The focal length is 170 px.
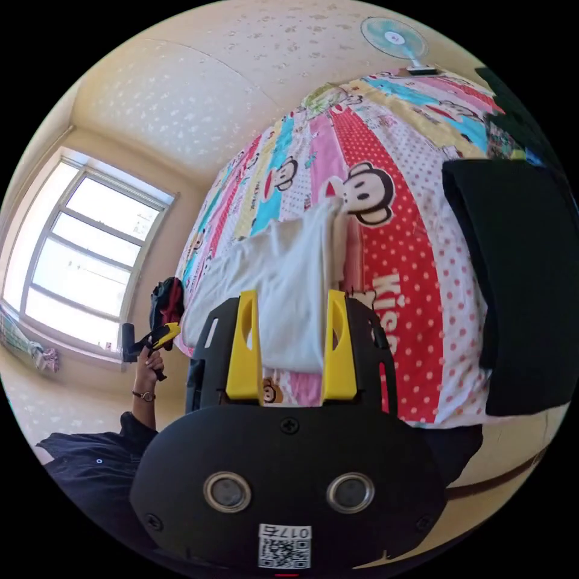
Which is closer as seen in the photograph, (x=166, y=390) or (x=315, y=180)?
(x=315, y=180)

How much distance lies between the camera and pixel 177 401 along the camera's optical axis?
4.678 feet

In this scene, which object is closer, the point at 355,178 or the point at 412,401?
the point at 412,401

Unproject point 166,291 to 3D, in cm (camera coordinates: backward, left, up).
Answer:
(-87.1, 72.4, 2.6)

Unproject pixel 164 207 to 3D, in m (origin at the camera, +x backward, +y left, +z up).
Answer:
(-1.640, 1.552, 1.101)

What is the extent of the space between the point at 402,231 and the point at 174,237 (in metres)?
2.123

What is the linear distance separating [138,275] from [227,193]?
4.297 ft

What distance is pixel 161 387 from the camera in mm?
1369

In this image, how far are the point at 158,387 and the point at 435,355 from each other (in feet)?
7.092

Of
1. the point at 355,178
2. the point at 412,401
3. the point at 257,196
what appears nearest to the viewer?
the point at 412,401

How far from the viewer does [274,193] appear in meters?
0.584

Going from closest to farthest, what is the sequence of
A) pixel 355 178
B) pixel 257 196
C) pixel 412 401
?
pixel 412 401
pixel 355 178
pixel 257 196

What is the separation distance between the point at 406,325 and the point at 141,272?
2.109m

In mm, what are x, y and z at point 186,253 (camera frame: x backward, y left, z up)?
(-1192, 807, 331)

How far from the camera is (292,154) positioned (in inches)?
24.06

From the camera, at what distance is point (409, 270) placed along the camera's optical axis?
0.714ft

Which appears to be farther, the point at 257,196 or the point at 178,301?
the point at 178,301

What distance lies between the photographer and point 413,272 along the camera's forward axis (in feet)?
0.696

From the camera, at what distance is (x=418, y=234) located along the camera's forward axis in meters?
0.222

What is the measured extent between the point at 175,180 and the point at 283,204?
2.096m

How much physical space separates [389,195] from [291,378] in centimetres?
41.2

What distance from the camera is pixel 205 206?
1.324m

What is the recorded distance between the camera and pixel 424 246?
21.1 centimetres
